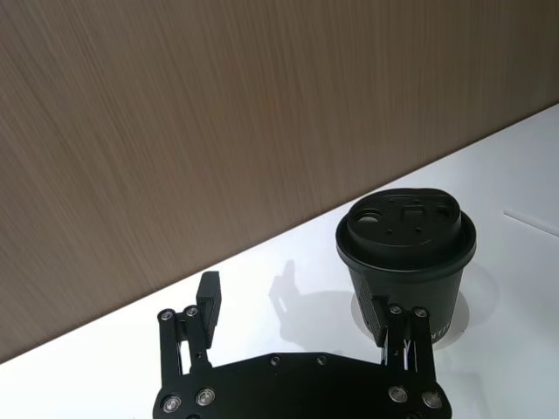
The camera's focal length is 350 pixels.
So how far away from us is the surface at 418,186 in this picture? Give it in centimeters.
46.1 cm

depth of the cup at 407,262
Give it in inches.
7.4 in

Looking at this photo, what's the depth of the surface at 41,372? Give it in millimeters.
330 mm

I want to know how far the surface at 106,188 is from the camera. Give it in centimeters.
32.3 cm

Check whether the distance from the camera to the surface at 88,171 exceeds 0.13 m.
Yes

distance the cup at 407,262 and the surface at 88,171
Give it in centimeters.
27.9 cm

